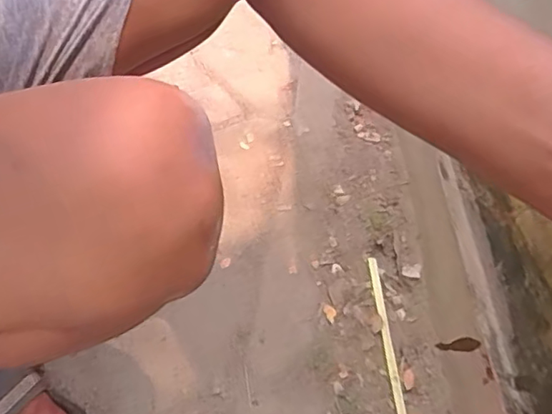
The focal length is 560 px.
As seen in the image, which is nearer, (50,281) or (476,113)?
(476,113)

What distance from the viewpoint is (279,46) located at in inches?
44.39

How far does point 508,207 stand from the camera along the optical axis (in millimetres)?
603

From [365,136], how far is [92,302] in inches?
28.22

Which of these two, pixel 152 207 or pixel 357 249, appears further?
pixel 357 249

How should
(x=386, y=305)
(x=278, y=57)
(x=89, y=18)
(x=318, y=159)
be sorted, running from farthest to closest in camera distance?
(x=278, y=57) → (x=318, y=159) → (x=386, y=305) → (x=89, y=18)

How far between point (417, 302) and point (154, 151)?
1.775ft

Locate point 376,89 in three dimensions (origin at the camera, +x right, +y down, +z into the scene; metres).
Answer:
(0.050, -0.059, 0.281)

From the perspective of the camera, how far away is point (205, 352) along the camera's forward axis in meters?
0.638

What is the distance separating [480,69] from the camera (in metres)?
0.230

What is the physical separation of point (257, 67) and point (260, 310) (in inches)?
22.48

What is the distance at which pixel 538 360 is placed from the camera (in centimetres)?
52.6

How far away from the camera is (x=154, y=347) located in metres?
0.637

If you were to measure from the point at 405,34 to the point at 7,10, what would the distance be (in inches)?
15.73

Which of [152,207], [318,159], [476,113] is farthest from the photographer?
[318,159]

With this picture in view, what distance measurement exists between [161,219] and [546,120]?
166 mm

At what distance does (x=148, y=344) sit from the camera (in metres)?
0.639

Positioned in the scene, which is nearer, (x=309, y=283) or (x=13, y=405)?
(x=13, y=405)

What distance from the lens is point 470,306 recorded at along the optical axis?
0.622 metres

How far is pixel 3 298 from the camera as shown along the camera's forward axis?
0.883 ft

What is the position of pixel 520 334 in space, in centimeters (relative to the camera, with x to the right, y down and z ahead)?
(22.9, 12.0, 55.8)

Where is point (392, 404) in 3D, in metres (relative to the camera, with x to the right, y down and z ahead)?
(0.125, 0.212, 0.633)

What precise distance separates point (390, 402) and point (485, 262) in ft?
0.605
